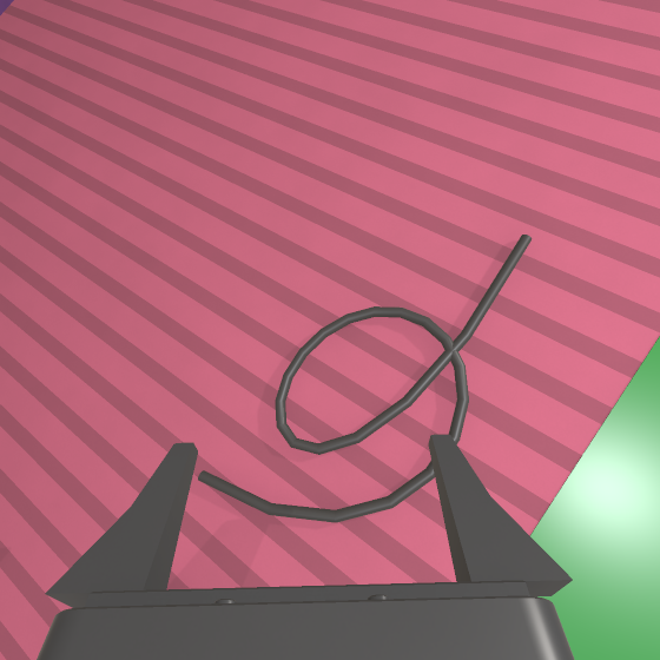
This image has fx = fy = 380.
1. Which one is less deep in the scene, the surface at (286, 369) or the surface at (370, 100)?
surface at (286, 369)
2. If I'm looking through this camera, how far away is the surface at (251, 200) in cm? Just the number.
21.6
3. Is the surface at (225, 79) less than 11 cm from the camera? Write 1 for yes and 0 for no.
0
